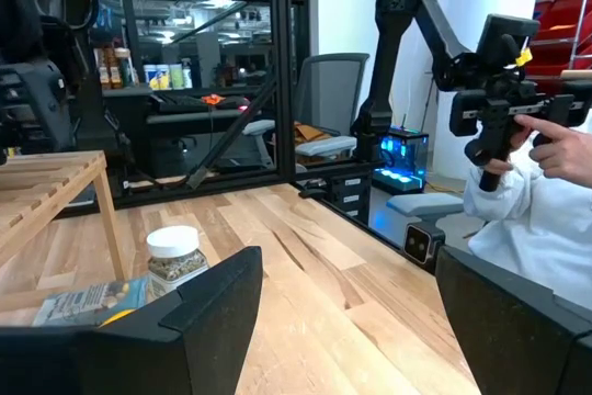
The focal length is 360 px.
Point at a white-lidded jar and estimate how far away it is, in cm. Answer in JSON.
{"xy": [178, 263], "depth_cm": 31.6}
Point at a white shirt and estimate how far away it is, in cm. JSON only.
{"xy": [577, 243], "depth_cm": 50.6}
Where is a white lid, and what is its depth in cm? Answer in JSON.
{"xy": [172, 241], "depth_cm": 31.7}
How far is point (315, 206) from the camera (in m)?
0.676
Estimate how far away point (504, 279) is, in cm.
7.7
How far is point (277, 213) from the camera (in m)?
0.651
